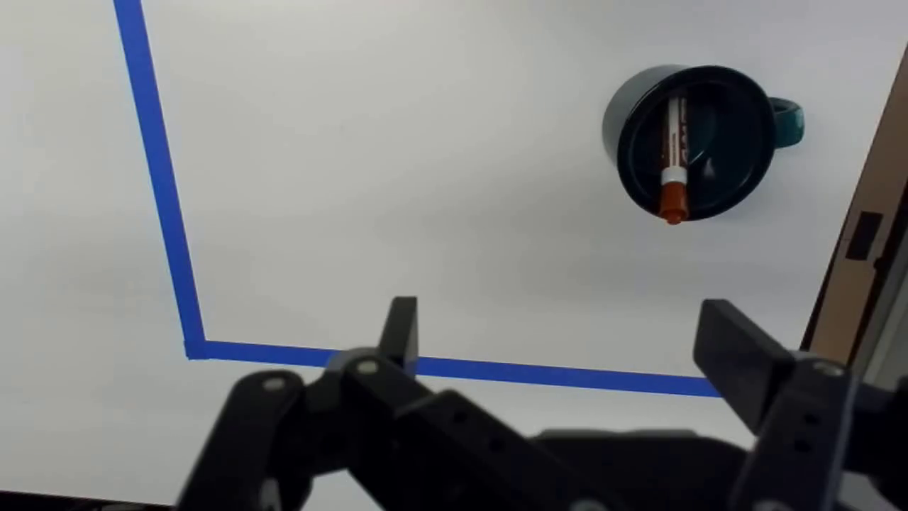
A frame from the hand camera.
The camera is 45.1 centimetres above the table.
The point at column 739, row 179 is 8.3 centimetres above the table.
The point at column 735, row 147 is 5.7 centimetres above the table.
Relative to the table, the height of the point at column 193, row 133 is 0.0 centimetres.
